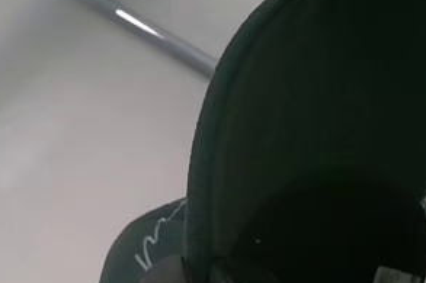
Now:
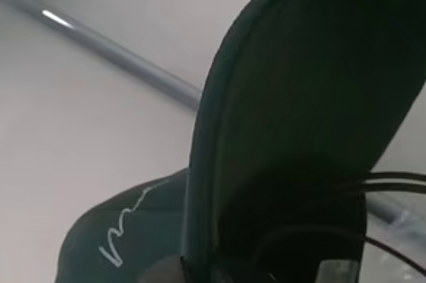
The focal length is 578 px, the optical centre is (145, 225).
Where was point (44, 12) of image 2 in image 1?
[117, 11]
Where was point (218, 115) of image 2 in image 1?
on the gripper
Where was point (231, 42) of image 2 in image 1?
on the gripper
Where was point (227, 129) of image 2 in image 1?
on the gripper
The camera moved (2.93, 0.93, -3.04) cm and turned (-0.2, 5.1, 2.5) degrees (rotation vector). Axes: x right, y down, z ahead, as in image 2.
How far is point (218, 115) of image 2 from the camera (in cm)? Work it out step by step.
In image 1: it moves with the camera, so can't triangulate
Depth by eye ~ 9.1 cm
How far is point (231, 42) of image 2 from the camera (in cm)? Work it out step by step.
In image 1: it moves with the camera, so can't triangulate
Depth by eye ~ 9.2 cm
